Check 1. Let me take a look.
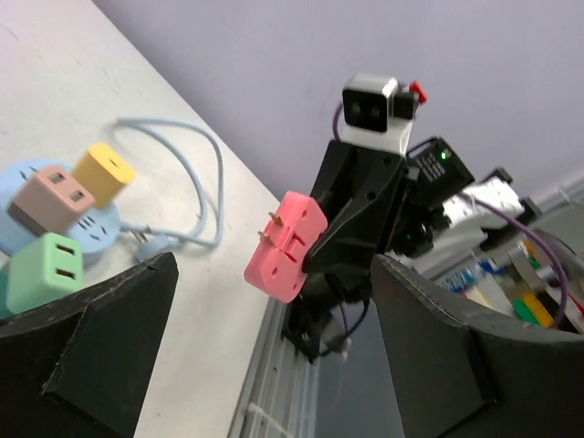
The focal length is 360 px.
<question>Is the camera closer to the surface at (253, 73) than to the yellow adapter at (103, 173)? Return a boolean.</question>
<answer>false</answer>
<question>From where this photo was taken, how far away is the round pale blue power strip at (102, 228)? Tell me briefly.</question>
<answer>Approximately 32.1 centimeters.</answer>
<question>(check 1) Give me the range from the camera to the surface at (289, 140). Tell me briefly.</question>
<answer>76.0 centimeters from the camera.</answer>
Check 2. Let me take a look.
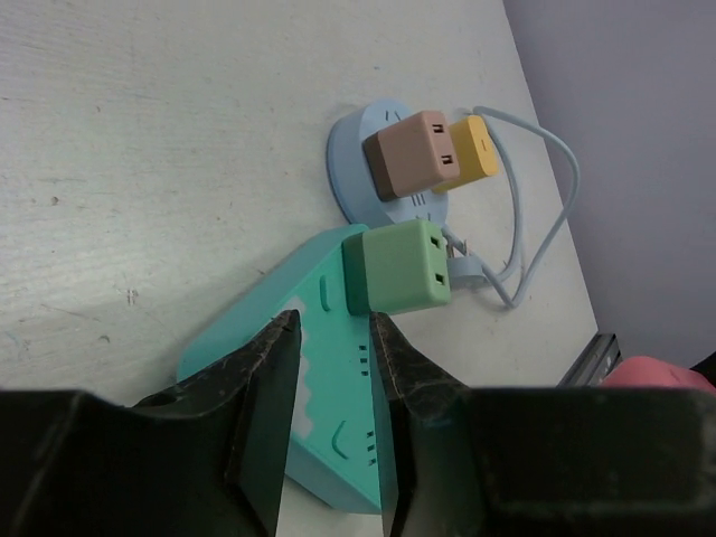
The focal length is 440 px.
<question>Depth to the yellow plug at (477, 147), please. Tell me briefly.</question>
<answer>28.7 centimeters or so.</answer>
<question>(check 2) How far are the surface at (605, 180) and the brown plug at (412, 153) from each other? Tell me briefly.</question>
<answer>They're about 54.7 centimeters apart.</answer>
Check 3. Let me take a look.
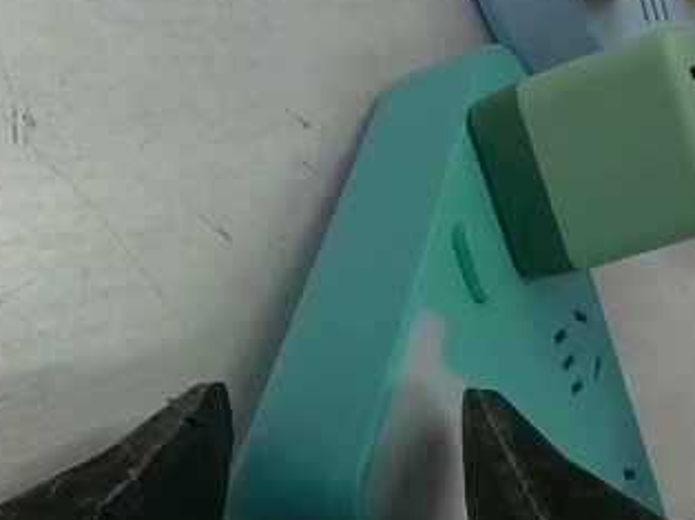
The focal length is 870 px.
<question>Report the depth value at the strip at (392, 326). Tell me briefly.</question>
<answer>I'd estimate 15.5 centimeters.</answer>
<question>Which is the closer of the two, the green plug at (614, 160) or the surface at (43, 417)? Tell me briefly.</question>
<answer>The surface at (43, 417), I think.</answer>
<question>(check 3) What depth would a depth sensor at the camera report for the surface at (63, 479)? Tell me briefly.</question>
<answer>The camera is 10.0 centimeters from the surface at (63, 479).</answer>
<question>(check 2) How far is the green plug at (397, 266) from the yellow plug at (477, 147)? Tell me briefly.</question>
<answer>Around 13.1 centimeters, point to point.</answer>
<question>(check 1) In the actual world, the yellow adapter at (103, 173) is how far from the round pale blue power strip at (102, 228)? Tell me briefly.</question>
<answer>approx 5.0 centimeters</answer>
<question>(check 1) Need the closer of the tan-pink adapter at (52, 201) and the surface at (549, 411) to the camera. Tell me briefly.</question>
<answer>Closer: the surface at (549, 411)</answer>
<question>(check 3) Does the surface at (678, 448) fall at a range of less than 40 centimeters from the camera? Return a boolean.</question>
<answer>true</answer>
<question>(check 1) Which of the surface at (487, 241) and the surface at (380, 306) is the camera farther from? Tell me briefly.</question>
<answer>The surface at (487, 241) lies farther out.</answer>
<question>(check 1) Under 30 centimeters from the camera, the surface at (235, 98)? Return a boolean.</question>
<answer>false</answer>
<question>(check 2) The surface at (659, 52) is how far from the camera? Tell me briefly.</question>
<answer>Approximately 59.0 centimeters.</answer>
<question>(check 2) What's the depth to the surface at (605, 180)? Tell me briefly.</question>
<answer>Roughly 65.7 centimeters from the viewpoint.</answer>
